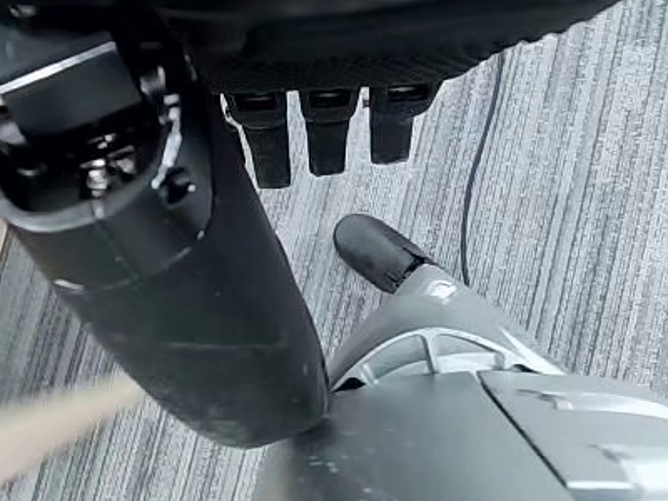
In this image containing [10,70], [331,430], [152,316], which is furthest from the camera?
[331,430]

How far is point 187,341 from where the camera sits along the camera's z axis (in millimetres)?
82

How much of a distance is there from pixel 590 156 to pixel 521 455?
0.557m

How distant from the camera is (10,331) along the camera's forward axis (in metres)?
0.625

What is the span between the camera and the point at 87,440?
0.617 metres

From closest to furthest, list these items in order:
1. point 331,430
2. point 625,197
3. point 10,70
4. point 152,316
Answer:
point 10,70, point 152,316, point 331,430, point 625,197

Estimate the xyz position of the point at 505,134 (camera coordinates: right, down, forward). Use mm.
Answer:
(187, -129, 581)

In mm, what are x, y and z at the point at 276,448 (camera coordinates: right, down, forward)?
(-14, 46, 119)

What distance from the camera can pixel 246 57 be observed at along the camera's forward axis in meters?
0.063

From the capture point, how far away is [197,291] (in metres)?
0.074

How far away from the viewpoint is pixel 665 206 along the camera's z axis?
1.866 ft

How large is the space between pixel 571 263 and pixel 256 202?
1.829 feet

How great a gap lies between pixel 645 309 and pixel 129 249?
0.612m

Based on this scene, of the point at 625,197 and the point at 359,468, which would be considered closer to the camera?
the point at 359,468

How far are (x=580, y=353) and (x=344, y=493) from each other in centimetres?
54.3

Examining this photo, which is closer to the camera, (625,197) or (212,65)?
(212,65)

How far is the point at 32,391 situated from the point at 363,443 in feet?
2.199

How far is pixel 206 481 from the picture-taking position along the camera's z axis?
23.74 inches

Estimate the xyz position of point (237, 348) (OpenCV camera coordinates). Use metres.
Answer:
(-0.017, 0.017, 0.088)

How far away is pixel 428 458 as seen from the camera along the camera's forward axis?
0.093 m

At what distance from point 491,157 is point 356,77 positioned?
541 mm

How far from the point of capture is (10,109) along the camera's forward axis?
0.055 meters

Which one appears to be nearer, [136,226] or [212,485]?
[136,226]
